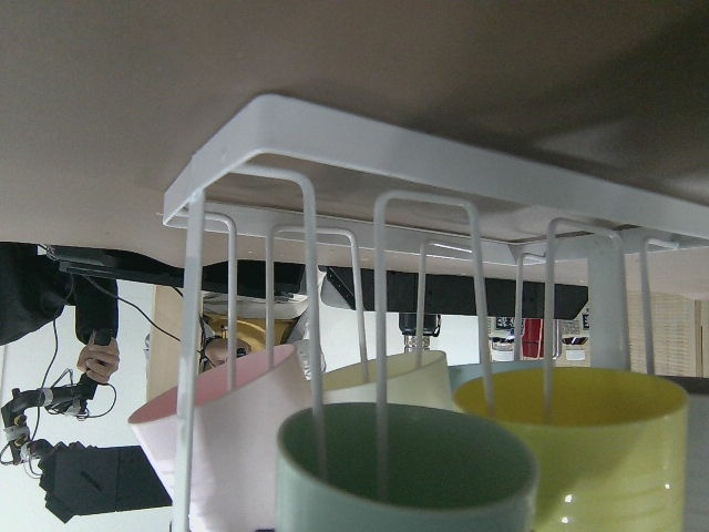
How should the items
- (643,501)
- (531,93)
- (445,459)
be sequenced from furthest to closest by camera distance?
(445,459), (643,501), (531,93)

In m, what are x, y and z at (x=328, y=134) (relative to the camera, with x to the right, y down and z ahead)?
(-0.007, -0.034, 0.129)

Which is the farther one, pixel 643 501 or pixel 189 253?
pixel 189 253

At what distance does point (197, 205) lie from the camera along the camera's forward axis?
0.569 feet

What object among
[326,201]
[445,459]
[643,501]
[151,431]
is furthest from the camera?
[326,201]

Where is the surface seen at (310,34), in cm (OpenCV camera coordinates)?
(-0.8, -4.4, 9.7)

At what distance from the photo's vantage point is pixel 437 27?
9.3cm

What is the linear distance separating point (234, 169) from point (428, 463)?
11.1 cm

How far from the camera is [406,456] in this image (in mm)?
170

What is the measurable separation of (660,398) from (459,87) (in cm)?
12.4

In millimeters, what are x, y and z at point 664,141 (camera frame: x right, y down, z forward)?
(89, -37, 148)

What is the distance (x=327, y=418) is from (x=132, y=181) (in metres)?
0.127

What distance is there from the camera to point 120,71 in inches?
4.53

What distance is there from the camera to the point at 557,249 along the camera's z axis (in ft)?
1.053

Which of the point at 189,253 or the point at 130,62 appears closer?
the point at 130,62

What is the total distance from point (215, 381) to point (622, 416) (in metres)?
0.178

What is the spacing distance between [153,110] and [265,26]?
0.183ft

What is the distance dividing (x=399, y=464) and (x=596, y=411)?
3.08 inches

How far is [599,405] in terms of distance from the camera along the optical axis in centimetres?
19.0

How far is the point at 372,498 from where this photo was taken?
0.169m

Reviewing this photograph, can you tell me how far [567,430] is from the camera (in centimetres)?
14.4

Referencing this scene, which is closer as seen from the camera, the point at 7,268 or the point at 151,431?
the point at 151,431

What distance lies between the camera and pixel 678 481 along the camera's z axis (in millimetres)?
152
